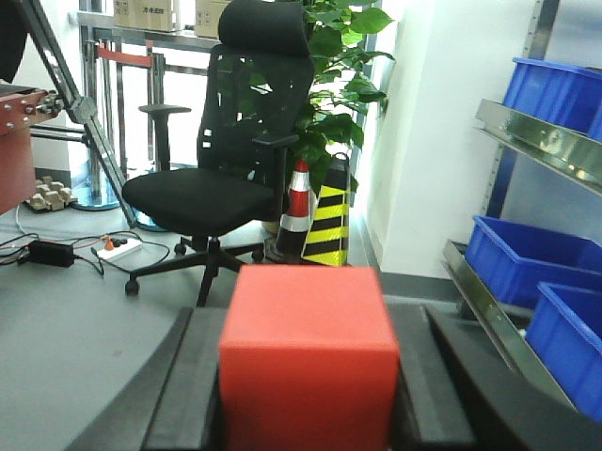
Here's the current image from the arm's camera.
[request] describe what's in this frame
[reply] A gripper holds a blurry red block in front of a workspace with a black office chair, a leafy plant, safety cones and blue bins on metal shelving.
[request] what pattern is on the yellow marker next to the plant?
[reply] black and yellow diagonal stripes
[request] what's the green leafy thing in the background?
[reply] a plant
[request] Tell me which of the point at (244, 114) and the point at (309, 361) is more distant from the lens.
[reply] the point at (244, 114)
